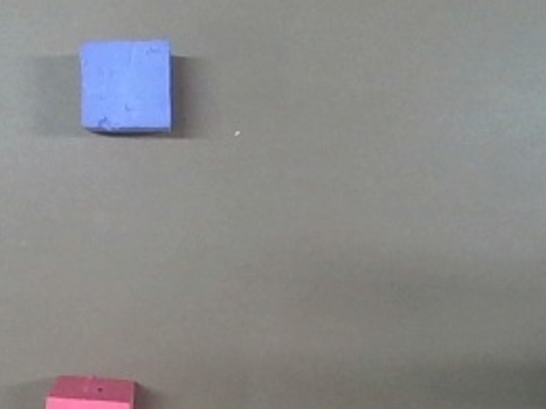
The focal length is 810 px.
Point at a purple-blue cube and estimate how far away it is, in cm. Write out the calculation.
Position in the image: (123, 71)
Opposite edges: (127, 40), (127, 132)
Size in pixels = 132 − 40 = 92 px
Actual size ≈ 6.2 cm
Depth = focal length × actual size ÷ size in pixels = 810 × 6.2 ÷ 92 = 54.6 cm
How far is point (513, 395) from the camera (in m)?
0.63
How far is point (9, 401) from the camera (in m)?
0.63
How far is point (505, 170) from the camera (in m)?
0.61
